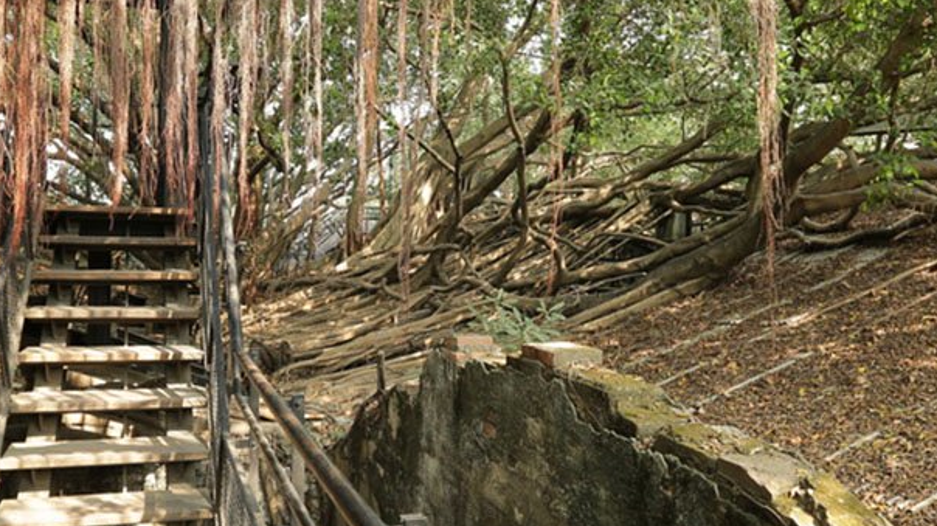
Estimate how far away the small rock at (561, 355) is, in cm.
439.8
